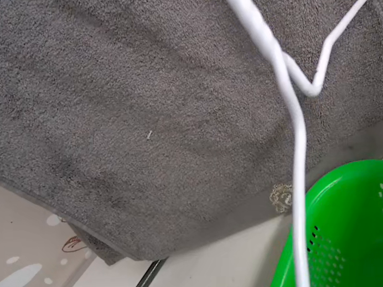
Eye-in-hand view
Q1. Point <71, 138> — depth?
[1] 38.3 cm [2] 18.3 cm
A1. [1]

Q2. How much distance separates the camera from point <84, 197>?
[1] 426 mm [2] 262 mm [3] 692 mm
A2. [1]

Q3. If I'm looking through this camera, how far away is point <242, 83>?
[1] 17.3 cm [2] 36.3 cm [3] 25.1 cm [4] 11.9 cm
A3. [2]

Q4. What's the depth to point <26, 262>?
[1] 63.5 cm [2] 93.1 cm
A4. [1]

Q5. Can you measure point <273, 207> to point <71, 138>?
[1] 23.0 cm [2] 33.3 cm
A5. [1]

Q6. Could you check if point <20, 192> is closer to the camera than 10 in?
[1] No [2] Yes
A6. [1]

